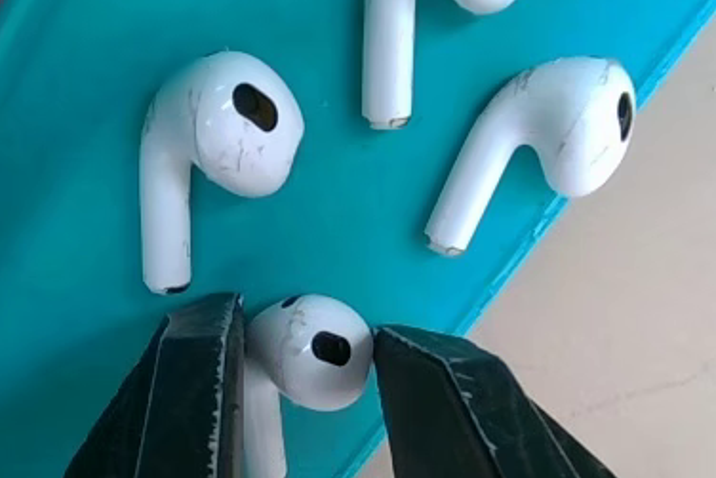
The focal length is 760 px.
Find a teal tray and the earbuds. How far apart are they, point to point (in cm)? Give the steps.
Teal tray: at (42, 334), depth: about 9.5 cm
Earbuds: at (225, 157), depth: about 8.3 cm
Gap in the image plane: about 3.1 cm
Depth gap = 9.5 - 8.3 = 1.2 cm
Straight-line distance = sqrt(gap in the image plane^2 + depth gap^2) = sqrt(3.1^2 + 1.2^2) = 3.3 cm
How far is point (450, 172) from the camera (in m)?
0.10
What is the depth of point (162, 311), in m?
0.10
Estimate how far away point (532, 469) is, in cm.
6.6
